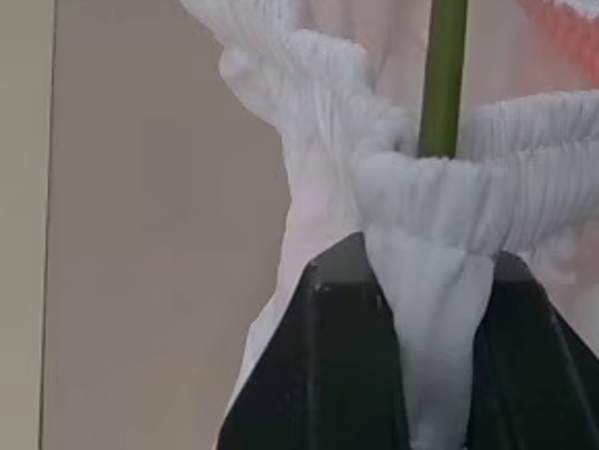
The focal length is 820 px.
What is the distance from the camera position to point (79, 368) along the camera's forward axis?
35.6cm

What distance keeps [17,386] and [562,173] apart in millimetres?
332

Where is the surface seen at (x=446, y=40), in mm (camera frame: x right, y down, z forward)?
(14, -18, 79)

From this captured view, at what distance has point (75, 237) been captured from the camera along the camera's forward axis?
403 millimetres

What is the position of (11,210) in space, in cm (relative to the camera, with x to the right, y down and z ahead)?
(-15.1, -0.8, 43.4)

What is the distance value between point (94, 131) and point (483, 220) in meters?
0.394

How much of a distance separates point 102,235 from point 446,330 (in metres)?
0.344

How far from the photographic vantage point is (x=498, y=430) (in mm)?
63

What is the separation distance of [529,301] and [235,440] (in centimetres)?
2.7

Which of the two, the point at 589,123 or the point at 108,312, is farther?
the point at 108,312

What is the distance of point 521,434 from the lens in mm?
62

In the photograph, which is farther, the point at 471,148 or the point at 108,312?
the point at 108,312

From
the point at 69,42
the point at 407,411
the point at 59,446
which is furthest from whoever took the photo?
the point at 69,42

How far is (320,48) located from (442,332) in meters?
0.037

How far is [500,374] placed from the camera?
0.210ft

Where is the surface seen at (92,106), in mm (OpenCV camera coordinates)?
(-114, -66, 454)

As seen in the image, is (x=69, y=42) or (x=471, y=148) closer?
(x=471, y=148)

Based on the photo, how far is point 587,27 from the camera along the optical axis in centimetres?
11.3

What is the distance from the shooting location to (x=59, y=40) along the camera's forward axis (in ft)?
1.647

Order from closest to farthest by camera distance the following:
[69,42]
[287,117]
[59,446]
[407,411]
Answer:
[407,411], [287,117], [59,446], [69,42]

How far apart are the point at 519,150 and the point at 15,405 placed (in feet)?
1.078

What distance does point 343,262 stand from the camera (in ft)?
0.245

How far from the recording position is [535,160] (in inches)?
3.11
